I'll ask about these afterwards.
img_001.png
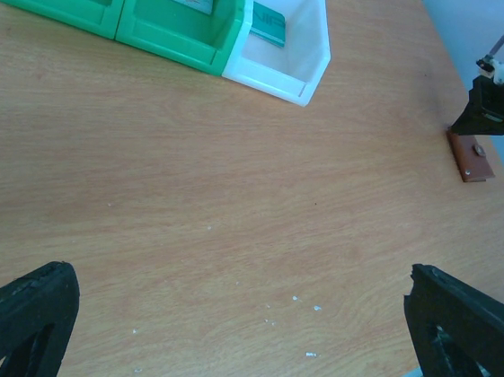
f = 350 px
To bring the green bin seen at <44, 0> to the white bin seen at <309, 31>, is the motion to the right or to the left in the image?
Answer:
Right
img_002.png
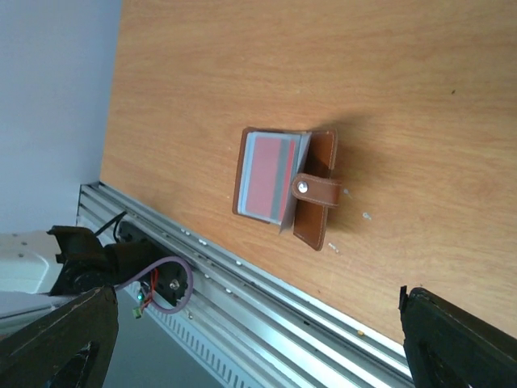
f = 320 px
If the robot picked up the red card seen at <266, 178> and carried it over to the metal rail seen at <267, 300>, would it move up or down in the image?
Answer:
Down
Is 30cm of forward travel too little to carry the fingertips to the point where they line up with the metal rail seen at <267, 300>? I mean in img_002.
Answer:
No
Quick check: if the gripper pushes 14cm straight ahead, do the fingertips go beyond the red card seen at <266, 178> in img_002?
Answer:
No
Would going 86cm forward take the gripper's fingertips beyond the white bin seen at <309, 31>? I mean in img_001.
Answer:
Yes
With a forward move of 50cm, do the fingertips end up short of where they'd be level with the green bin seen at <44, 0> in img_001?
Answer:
No
